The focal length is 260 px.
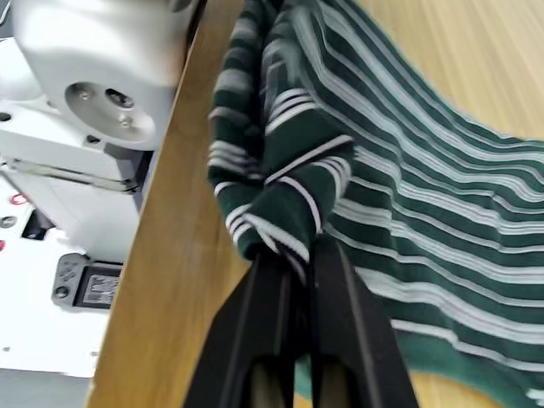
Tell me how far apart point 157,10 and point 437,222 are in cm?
20.2

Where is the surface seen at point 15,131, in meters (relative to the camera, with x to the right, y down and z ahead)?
(-0.194, -0.055, 0.205)

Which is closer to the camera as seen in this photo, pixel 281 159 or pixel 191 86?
pixel 281 159

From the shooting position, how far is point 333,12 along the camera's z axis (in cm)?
17.5

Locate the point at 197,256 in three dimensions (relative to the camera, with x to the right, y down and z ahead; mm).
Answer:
(-33, 23, 115)

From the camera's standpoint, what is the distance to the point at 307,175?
8.5 centimetres

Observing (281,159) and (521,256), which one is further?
(521,256)

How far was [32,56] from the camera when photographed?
150 millimetres

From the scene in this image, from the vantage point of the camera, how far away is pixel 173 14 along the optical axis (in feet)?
0.48

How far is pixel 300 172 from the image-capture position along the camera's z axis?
0.09m

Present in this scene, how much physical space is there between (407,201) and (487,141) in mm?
121

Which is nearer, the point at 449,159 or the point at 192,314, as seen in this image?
the point at 192,314

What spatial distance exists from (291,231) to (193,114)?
0.322 ft

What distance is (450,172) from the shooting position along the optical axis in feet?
0.64

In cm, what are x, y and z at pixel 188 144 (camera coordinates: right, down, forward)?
(-4.1, -2.9, 13.3)

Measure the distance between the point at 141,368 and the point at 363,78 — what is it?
0.680ft

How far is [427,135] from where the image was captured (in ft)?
0.67

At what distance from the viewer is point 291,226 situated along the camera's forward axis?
2.89 inches

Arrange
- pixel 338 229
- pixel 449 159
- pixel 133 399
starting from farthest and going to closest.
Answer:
pixel 449 159 > pixel 338 229 > pixel 133 399

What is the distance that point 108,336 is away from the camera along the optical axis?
0.09 m

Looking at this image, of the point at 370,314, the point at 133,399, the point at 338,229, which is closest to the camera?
the point at 370,314
